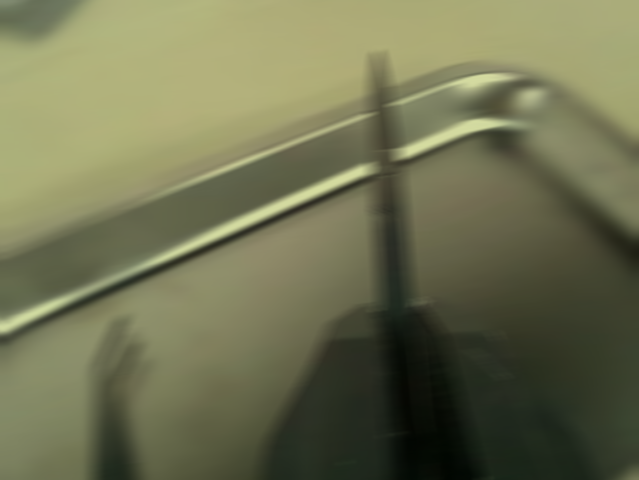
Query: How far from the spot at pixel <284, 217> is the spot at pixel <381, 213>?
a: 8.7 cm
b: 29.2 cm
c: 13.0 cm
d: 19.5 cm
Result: c: 13.0 cm
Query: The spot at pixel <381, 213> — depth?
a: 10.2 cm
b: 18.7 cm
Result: a: 10.2 cm
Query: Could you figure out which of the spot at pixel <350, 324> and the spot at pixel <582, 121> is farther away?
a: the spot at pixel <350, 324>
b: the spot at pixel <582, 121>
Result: b: the spot at pixel <582, 121>
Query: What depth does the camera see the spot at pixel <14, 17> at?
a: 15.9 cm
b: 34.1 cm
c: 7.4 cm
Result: b: 34.1 cm
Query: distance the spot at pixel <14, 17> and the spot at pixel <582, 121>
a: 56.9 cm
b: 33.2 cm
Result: b: 33.2 cm
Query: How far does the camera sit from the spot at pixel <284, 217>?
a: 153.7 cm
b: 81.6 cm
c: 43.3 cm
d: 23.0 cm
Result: d: 23.0 cm
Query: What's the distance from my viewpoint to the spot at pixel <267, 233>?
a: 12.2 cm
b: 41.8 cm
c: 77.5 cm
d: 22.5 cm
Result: d: 22.5 cm
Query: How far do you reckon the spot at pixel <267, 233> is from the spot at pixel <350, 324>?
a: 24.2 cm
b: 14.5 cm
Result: b: 14.5 cm
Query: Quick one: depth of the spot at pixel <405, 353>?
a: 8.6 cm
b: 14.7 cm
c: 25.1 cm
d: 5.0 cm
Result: a: 8.6 cm
